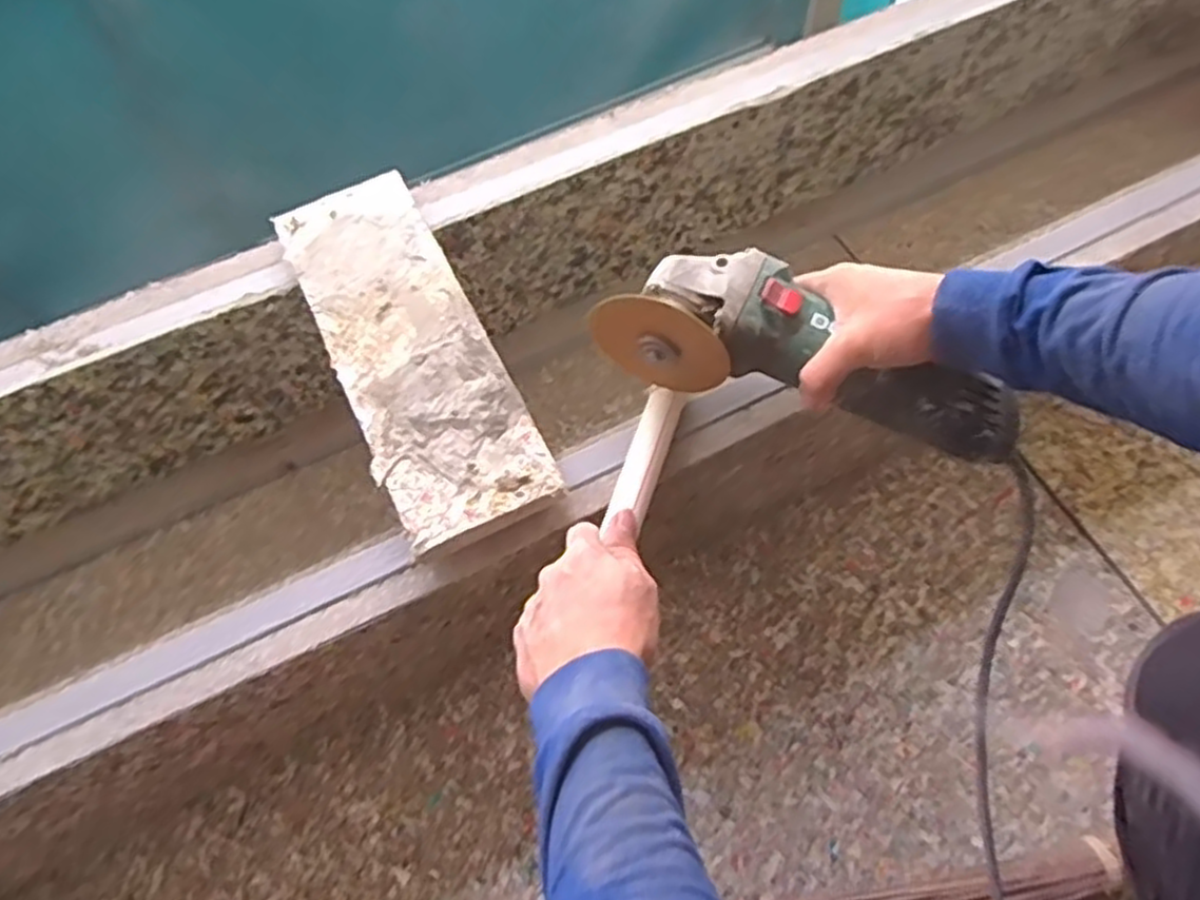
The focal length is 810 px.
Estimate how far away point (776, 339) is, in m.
0.509
